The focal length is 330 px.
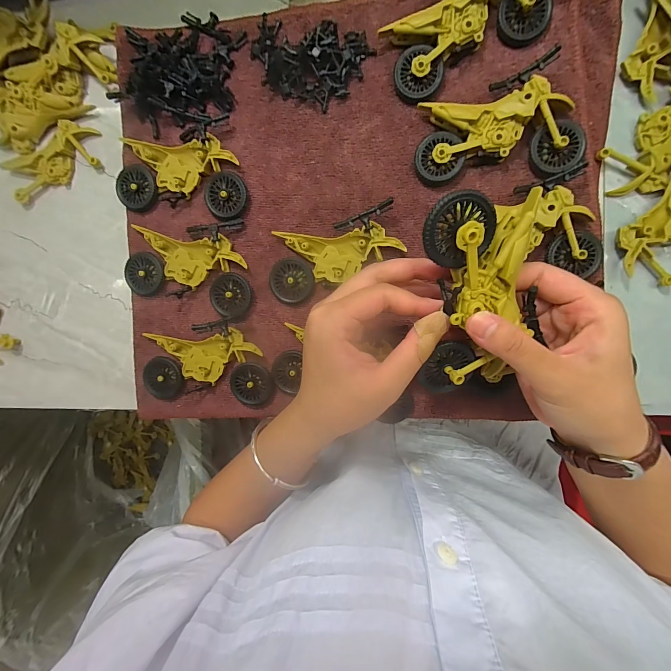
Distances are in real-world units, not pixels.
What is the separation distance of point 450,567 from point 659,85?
1.179 ft

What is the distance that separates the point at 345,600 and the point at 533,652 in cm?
8.7

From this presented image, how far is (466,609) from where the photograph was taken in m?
0.163

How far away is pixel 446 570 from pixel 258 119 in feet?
1.142

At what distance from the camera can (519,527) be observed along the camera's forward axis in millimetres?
207

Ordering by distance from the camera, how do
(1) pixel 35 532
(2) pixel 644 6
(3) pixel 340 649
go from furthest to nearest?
(1) pixel 35 532 → (2) pixel 644 6 → (3) pixel 340 649

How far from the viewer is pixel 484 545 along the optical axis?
0.193 meters

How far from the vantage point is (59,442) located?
64.1 cm

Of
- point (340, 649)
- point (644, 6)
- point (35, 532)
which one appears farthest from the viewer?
point (35, 532)

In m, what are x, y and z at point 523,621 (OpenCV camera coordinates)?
(0.091, 0.139, 0.160)

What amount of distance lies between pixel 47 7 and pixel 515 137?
0.396 m

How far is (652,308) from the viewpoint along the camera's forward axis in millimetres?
257

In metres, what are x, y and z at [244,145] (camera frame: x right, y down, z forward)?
(-0.077, -0.160, 0.279)

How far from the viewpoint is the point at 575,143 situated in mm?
241

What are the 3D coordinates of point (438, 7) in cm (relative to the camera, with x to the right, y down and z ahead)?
(7.4, -23.6, 23.8)

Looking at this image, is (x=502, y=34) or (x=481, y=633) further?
(x=502, y=34)

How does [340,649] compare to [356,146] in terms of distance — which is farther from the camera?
[356,146]

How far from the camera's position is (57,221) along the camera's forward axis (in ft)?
1.021

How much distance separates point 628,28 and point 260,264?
33.2 cm

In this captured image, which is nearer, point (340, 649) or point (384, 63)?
point (340, 649)

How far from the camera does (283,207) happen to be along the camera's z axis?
0.921ft

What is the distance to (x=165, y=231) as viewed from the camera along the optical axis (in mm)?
294

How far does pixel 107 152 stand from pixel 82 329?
0.545 ft
